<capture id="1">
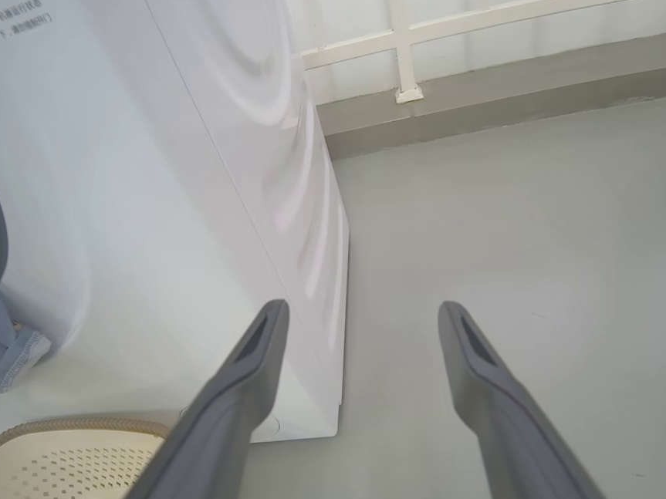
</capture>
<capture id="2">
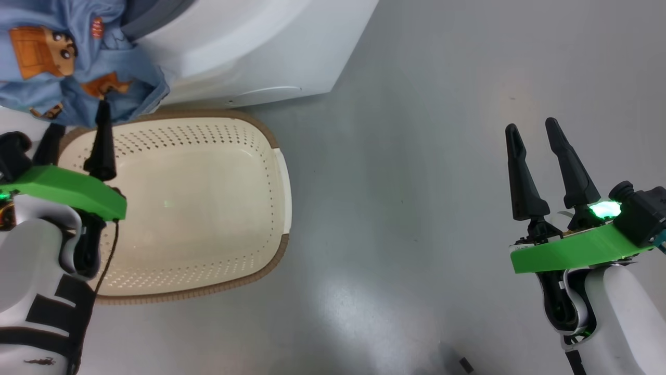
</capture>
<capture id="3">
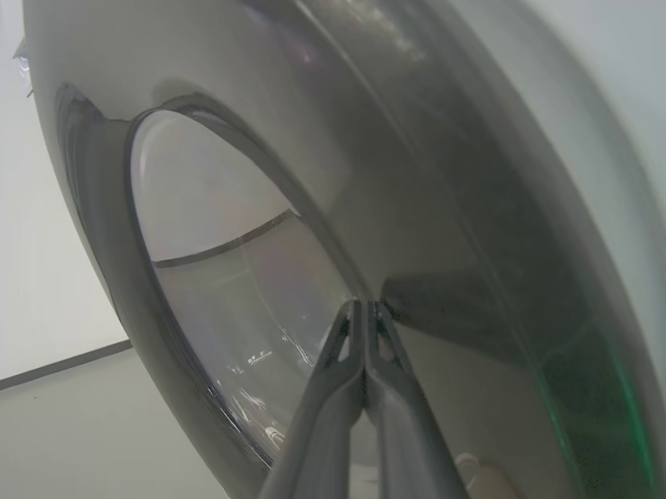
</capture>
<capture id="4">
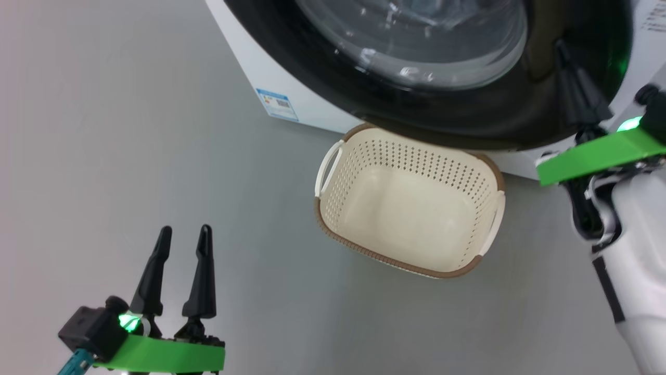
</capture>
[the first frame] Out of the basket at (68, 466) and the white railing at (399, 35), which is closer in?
the basket
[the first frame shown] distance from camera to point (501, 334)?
52.3 centimeters
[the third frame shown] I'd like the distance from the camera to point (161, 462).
89.9 centimeters
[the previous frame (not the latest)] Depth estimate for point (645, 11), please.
11.5 centimeters
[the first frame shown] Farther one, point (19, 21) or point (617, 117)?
point (617, 117)
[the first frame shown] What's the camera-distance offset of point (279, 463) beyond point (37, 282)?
14.2 centimeters
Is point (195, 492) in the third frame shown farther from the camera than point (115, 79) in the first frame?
yes
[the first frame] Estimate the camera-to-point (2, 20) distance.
18.1 centimeters
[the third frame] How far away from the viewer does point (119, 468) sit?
89.8 centimeters
